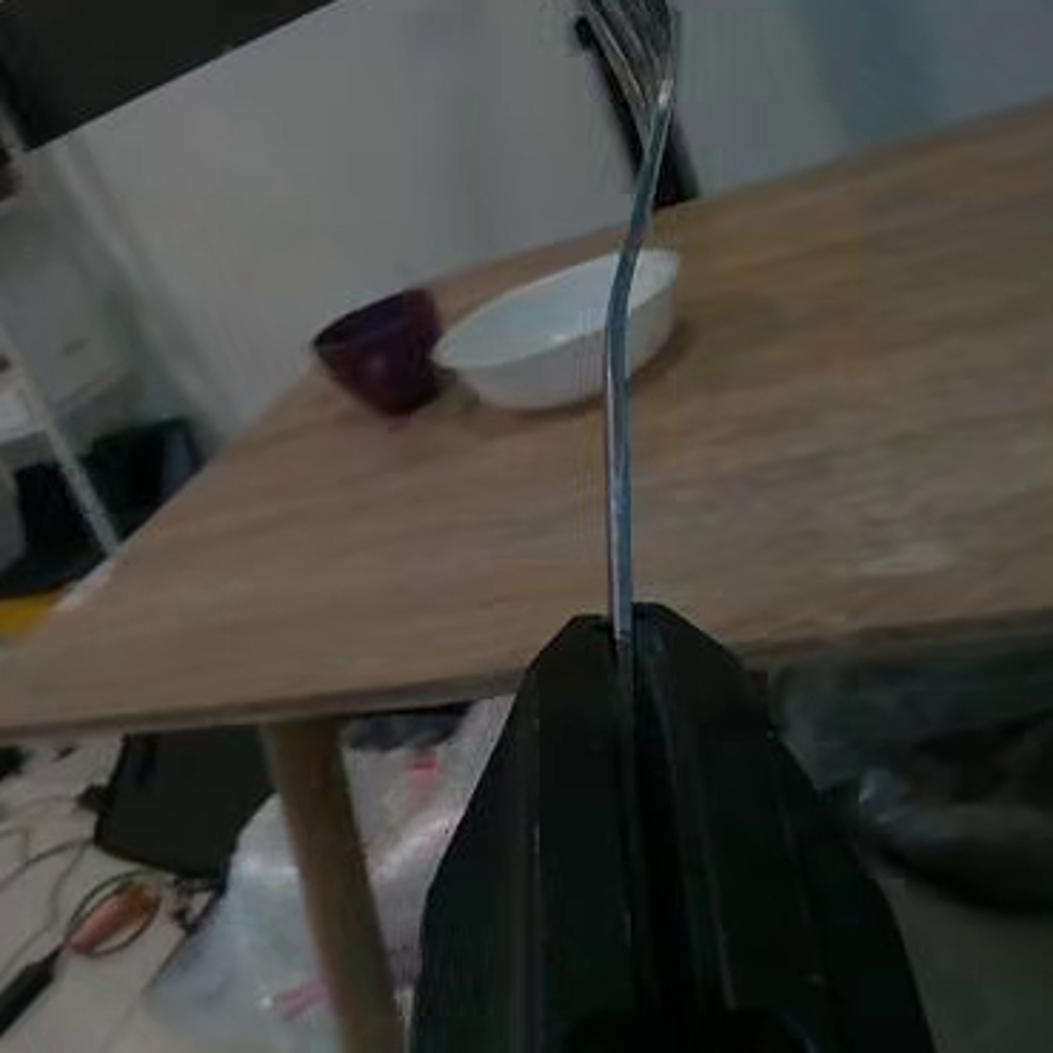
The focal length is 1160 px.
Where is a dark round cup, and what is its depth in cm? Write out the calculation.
Position in the image: (375, 349)
Opposite edges: (338, 380), (437, 336)
Size in pixels = √((437 - 338)² + (380 - 336)²) = 108 px
True size ≈ 6.8 cm
Depth = focal length × true size / size in pixels = 1160 × 6.8 / 108 = 73.0 cm
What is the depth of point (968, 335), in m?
0.52
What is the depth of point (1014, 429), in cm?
43.2
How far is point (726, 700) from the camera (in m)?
0.08
